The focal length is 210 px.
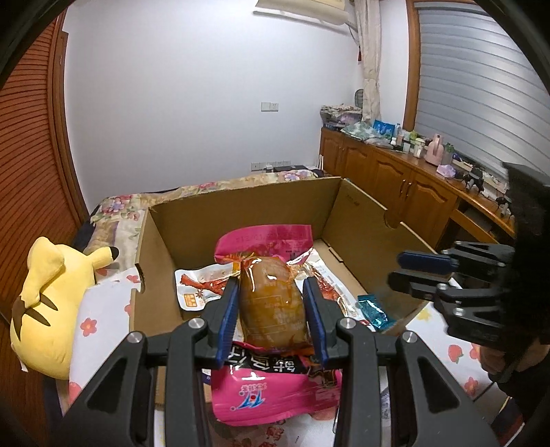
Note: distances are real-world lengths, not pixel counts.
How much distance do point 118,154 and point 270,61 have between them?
1.605m

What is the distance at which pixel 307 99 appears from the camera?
1.799 m

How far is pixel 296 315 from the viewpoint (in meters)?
0.100

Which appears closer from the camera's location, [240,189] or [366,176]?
[240,189]

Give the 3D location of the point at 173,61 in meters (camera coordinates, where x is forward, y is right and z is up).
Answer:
(1.178, -0.828, 1.376)

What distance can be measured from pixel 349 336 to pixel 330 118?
216.9cm

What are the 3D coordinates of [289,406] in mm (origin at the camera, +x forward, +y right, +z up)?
(75, 8, -86)

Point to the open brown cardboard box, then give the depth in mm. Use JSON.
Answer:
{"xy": [261, 203], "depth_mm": 306}

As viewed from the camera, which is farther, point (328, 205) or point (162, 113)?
point (162, 113)

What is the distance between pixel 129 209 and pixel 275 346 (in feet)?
3.782

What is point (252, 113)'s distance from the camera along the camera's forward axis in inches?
67.87

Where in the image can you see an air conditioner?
(299, 10)

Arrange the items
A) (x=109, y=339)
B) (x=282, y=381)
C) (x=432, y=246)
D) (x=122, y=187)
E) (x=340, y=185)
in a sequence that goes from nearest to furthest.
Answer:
1. (x=282, y=381)
2. (x=109, y=339)
3. (x=340, y=185)
4. (x=432, y=246)
5. (x=122, y=187)

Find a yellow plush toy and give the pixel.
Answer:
(47,295)

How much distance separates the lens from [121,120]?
1.284 m

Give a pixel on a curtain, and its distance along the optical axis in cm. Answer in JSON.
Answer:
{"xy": [370, 58], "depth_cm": 133.9}

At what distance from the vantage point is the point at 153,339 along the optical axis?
0.068 m

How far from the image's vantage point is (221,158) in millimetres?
1874

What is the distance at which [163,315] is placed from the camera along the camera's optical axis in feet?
0.600

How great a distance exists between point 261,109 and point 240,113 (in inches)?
7.98

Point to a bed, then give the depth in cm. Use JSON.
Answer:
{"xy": [102, 309], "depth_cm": 23.2}

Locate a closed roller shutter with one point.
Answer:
(481, 96)

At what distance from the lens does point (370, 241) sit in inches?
11.32
